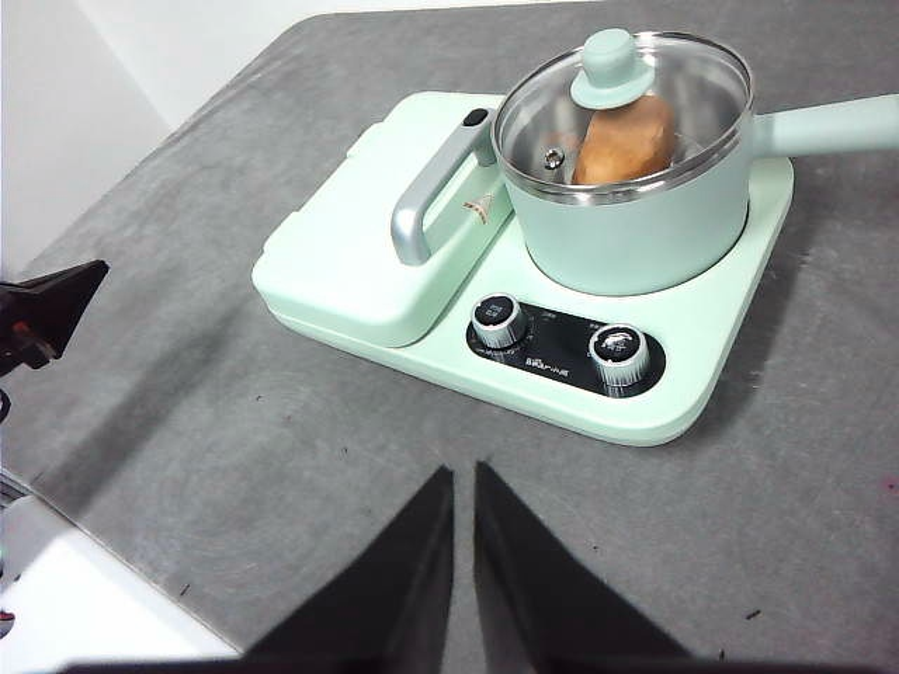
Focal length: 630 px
- If you sort the curved silver handle at pixel (469, 139) and the lid at pixel (704, 77) by negative x ascending, which is at index 0, the curved silver handle at pixel (469, 139) or the lid at pixel (704, 77)?
= the lid
- Would pulling the lid at pixel (704, 77) to the left bring it closer to the centre of the photo?
= yes
